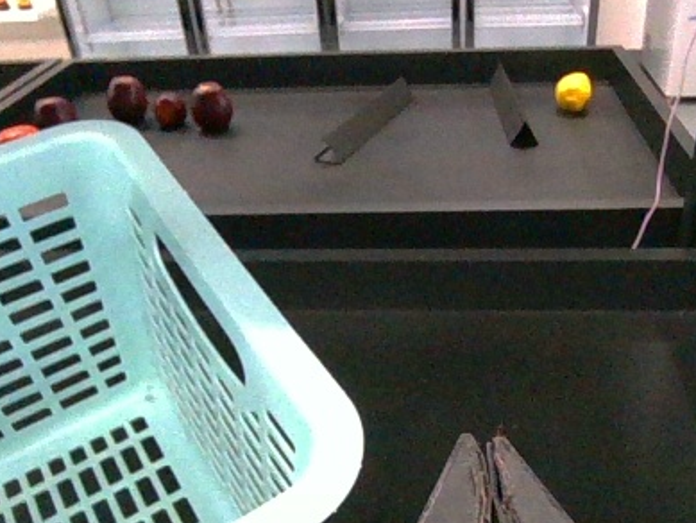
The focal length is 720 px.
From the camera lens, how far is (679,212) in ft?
2.681

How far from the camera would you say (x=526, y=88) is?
1441 mm

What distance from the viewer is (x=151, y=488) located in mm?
461

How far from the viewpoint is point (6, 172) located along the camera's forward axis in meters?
0.402

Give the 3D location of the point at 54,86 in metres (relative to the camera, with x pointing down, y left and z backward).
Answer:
(-0.340, 0.570, -1.479)

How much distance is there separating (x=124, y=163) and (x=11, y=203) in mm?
68

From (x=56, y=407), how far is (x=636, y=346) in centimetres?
56.2

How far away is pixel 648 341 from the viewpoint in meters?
0.744

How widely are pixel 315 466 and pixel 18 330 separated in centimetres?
28.1

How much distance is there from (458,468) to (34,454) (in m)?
0.462

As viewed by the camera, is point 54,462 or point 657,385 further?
point 657,385

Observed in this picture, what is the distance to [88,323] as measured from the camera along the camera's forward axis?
0.468 meters

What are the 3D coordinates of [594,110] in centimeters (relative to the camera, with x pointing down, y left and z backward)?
(-28.5, -46.5, -131.4)

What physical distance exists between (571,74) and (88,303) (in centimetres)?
110.4

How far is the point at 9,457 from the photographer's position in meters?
0.478

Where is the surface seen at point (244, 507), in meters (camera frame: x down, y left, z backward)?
(0.141, 0.059, -0.410)

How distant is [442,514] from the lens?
7.8cm

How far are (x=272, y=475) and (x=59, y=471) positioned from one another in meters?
0.225

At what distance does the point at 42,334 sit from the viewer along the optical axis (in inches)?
17.98

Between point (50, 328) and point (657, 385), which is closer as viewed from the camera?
point (50, 328)
